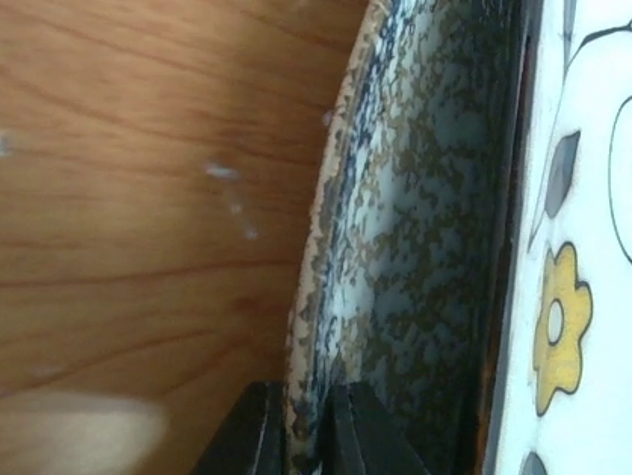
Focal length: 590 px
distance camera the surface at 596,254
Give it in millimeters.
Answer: roughly 145 mm
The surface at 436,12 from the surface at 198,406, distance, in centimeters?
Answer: roughly 8.0 cm
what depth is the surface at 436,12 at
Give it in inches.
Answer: roughly 4.2 in
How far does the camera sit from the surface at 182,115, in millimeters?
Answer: roughly 90 mm
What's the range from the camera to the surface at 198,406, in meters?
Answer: roughly 0.095 m
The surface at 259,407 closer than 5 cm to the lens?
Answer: no
